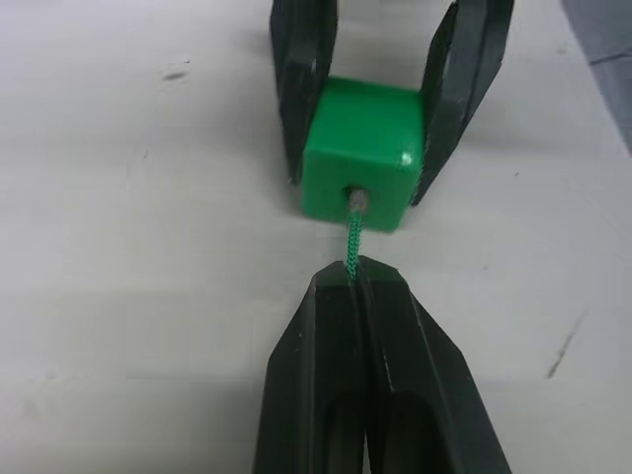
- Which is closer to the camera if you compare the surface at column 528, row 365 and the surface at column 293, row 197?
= surface at column 528, row 365
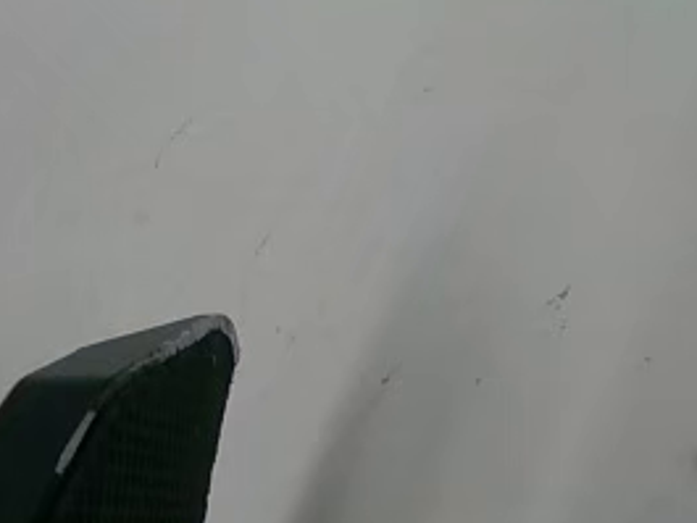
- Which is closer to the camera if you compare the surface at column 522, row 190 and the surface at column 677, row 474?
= surface at column 677, row 474
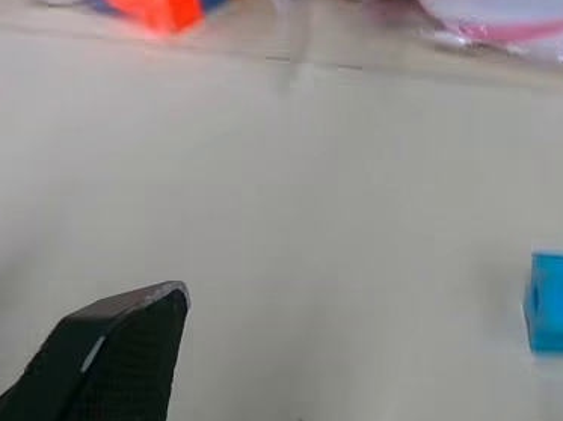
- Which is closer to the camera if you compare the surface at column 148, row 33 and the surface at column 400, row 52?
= surface at column 400, row 52
